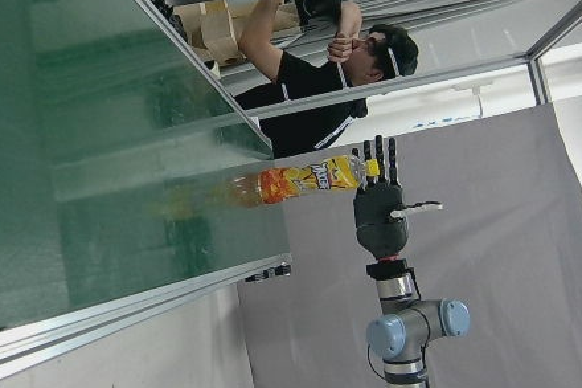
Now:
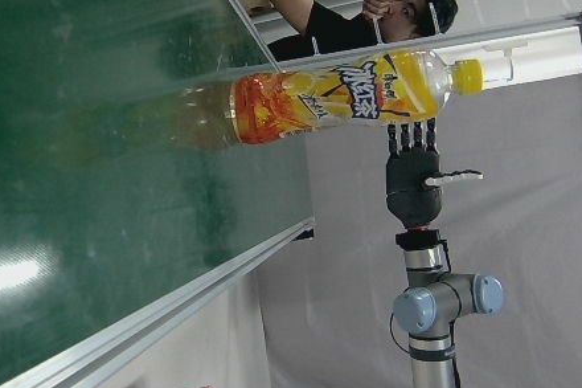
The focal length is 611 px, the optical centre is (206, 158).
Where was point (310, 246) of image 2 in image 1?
[290, 284]
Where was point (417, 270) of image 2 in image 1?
[389, 299]
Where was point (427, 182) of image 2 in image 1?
[392, 214]
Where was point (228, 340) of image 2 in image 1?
[212, 376]
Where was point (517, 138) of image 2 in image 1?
[478, 170]
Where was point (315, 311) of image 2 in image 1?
[299, 347]
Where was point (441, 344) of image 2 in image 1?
[413, 368]
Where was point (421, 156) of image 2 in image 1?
[385, 191]
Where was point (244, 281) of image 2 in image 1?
[228, 320]
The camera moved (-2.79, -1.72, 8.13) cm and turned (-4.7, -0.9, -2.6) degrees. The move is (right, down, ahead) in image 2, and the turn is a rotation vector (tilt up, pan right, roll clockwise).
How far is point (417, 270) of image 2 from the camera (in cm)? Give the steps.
Match in image 1: (389, 299)
Lens distortion: small
With the camera's turn undone = (389, 299) rotated by (4.7, 0.9, 2.6) degrees = (391, 256)
Disparity in x = 391 - 417 = -26 px
Pixels from centre = 391 - 206 = 185 px
Depth = (focal length · move right - pixels from centre · move ahead) / disparity = (611 · (-2.79) - 185 · 8.13) / (-26) = (-1704.69 - 1504.05) / (-26) = -3208.74 / (-26) = 123.4 cm
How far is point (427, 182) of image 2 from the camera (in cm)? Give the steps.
Match in image 1: (392, 214)
Lens distortion: small
With the camera's turn undone = (392, 214) rotated by (4.7, 0.9, 2.6) degrees = (400, 172)
Disparity in x = 400 - 427 = -27 px
Pixels from centre = 400 - 206 = 194 px
Depth = (focal length · move right - pixels from centre · move ahead) / disparity = (611 · (-2.79) - 194 · 8.13) / (-27) = (-1704.69 - 1577.22) / (-27) = -3281.91 / (-27) = 121.6 cm
